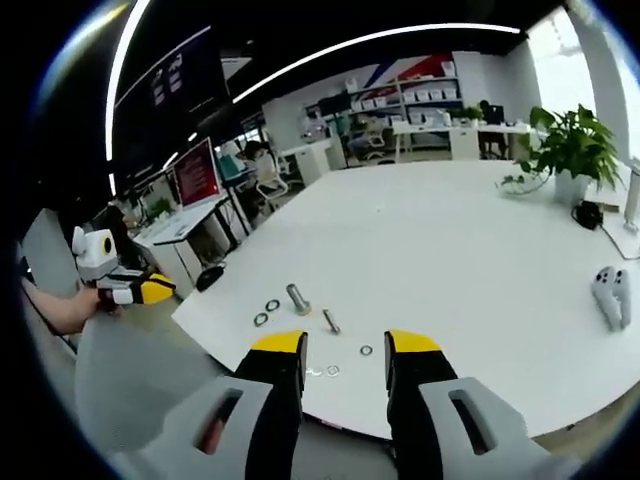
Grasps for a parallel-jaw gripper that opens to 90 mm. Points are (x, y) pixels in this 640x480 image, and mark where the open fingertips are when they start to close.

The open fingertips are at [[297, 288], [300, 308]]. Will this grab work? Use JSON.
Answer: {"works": true}

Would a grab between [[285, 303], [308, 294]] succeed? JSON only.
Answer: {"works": true}

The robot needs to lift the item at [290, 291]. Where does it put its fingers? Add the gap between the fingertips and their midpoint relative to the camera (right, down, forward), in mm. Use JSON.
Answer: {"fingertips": [[286, 301], [306, 295]], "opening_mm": 40, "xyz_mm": [-75, 107, 375]}

